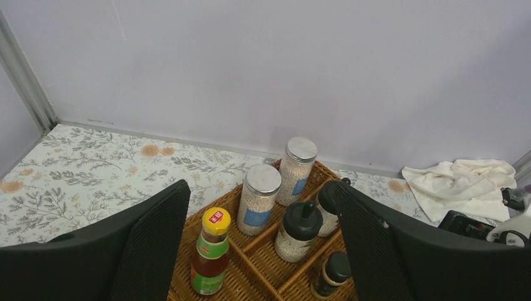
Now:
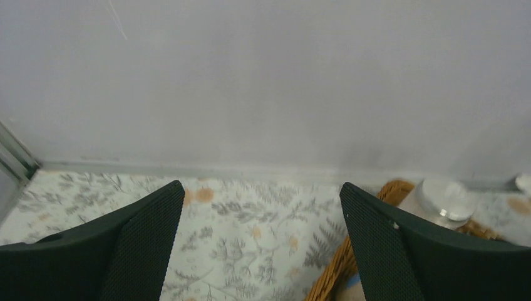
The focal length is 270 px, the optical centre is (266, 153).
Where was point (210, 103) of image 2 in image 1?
[174, 86]
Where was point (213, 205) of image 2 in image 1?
[172, 158]
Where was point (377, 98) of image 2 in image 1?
[282, 93]
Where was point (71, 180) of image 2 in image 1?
[78, 132]
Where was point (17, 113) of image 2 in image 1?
[52, 82]
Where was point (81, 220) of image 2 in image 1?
[82, 155]
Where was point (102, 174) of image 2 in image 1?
[100, 131]
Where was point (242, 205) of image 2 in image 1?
[192, 160]
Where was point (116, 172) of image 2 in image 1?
[110, 131]
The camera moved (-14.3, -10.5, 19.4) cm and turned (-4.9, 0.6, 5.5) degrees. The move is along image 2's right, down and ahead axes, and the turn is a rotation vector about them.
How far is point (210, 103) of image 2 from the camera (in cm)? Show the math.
Same point in image 1: (174, 86)
Lens distortion: small
With the camera's turn undone = (174, 86) rotated by (4.9, -0.6, -5.5) degrees = (161, 70)
Shift in x = 161 - 210 = -49 px
Pixels from centre = 161 - 266 = -105 px
Depth = (focal length * move right - pixels from centre * move ahead) / shift = (270 * (-14.3) - (-105) * 19.4) / (-49) = (-3861 - (-2037)) / (-49) = -1824 / (-49) = 37.2 cm
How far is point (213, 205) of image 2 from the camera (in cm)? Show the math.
Same point in image 1: (172, 158)
Lens distortion: small
With the camera's turn undone = (172, 158) rotated by (4.9, -0.6, -5.5) degrees = (169, 144)
Shift in y = 144 - 205 = -61 px
Pixels from centre = 144 - 153 = -9 px
Depth = (focal length * move down - pixels from centre * move ahead) / shift = (270 * (-10.5) - (-9) * 19.4) / (-61) = (-2835 - (-174.6)) / (-61) = -2660.4 / (-61) = 43.6 cm
